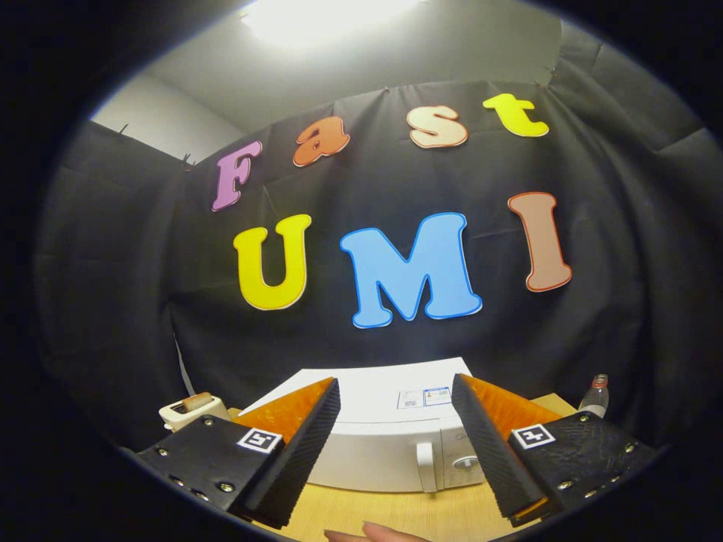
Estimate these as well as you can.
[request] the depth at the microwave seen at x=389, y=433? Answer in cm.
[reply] roughly 25.8 centimetres
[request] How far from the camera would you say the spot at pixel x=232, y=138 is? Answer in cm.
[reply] roughly 173.6 centimetres
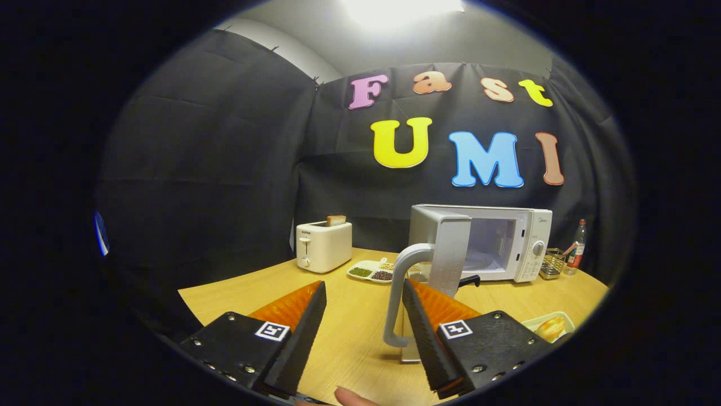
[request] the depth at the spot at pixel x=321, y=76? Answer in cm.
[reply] roughly 106.9 centimetres
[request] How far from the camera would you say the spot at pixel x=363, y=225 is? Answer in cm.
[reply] roughly 89.9 centimetres
